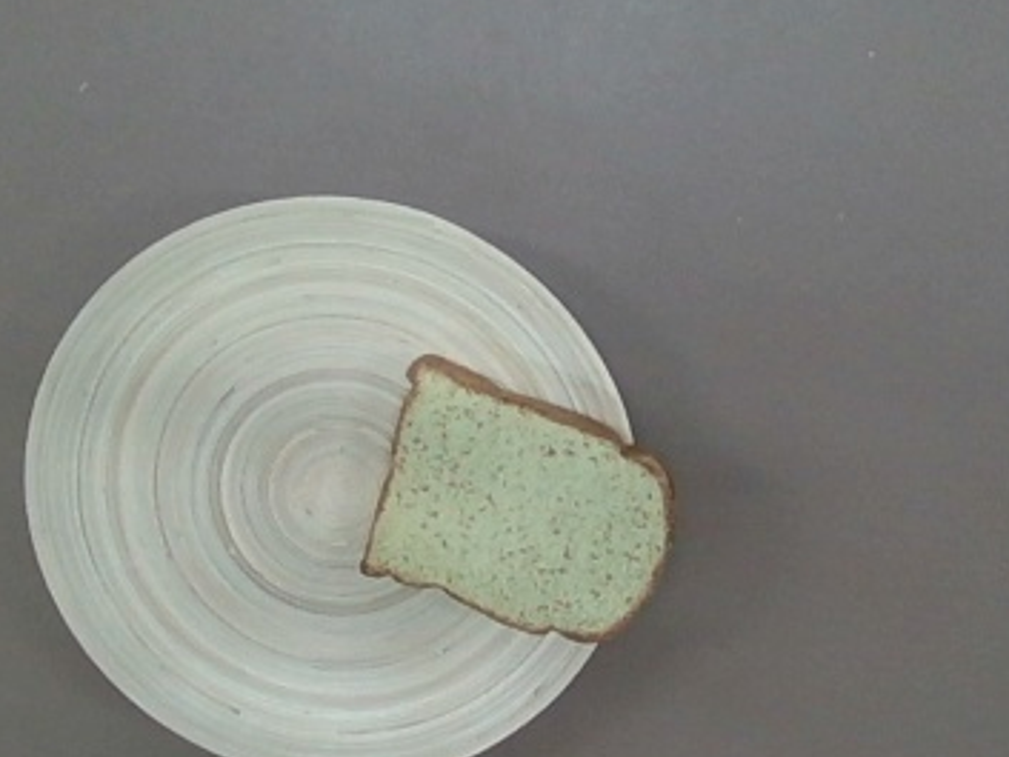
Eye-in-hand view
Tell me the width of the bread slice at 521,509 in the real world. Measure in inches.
5.5 in
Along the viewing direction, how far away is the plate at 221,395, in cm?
55.1 cm
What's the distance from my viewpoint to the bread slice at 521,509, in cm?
53.1 cm
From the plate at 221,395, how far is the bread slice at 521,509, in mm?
160 mm
